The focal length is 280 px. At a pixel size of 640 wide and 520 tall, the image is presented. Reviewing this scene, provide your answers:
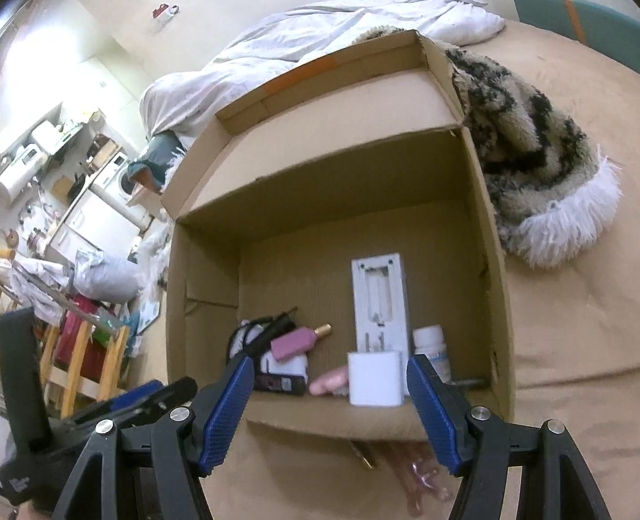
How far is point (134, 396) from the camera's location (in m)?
0.177

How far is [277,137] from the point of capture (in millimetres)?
252

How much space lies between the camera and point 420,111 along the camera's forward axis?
16.8 cm

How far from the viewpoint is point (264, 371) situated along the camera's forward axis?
25.9cm

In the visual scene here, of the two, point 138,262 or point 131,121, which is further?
point 131,121

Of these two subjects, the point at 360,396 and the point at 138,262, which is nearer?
the point at 360,396

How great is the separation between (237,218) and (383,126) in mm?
165

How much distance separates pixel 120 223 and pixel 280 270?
2.736 meters

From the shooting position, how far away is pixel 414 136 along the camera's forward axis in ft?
0.511

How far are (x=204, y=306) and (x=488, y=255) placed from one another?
26.7cm

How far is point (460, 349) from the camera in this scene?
19.3 cm

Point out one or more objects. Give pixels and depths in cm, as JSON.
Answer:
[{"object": "charger", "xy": [375, 379], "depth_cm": 18.4}]

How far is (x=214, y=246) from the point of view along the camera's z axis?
11.97 inches

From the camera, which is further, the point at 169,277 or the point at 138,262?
the point at 138,262

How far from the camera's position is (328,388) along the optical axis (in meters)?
0.212

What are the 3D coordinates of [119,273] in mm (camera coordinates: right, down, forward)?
(-1401, 51, 1569)

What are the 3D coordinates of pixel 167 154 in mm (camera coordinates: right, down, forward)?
(-344, -246, 527)

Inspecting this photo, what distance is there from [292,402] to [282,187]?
6.95 inches
